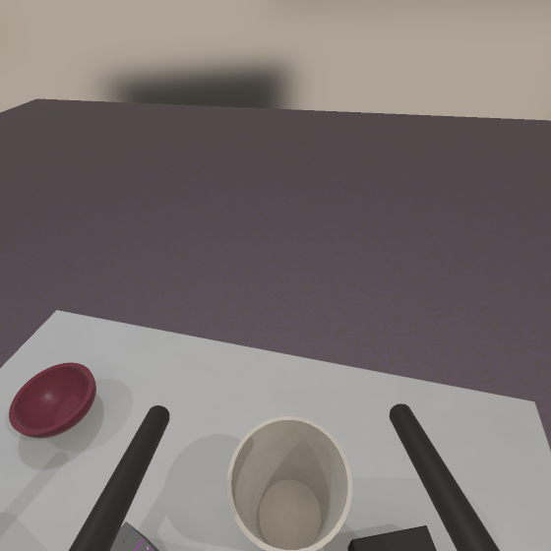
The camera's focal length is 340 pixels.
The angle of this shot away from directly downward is 48 deg.
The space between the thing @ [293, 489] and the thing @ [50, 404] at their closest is 18.8 cm.
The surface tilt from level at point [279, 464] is 82 deg.
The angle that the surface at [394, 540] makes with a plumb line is 90 deg.
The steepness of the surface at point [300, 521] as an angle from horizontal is 0 deg.
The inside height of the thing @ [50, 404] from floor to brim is 3.0 cm.
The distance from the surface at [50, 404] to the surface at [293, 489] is 28.1 cm.
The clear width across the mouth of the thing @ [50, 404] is 7.1 cm.
